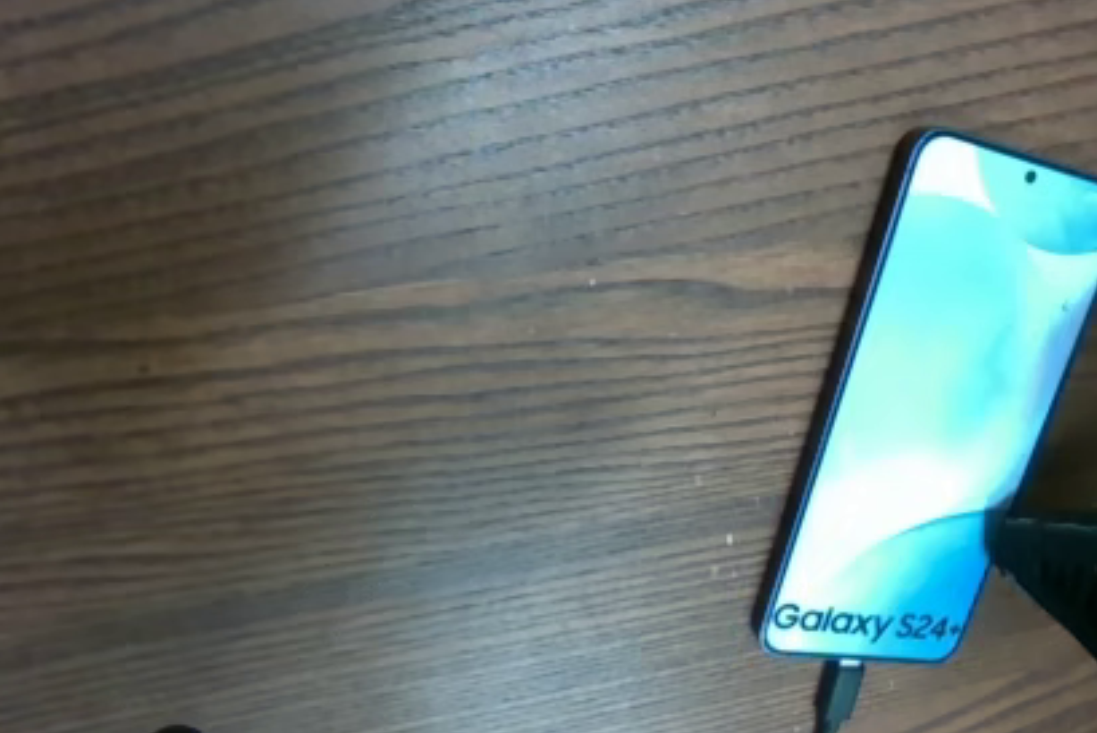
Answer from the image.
Physically, the phone is about 6.1 in in length.
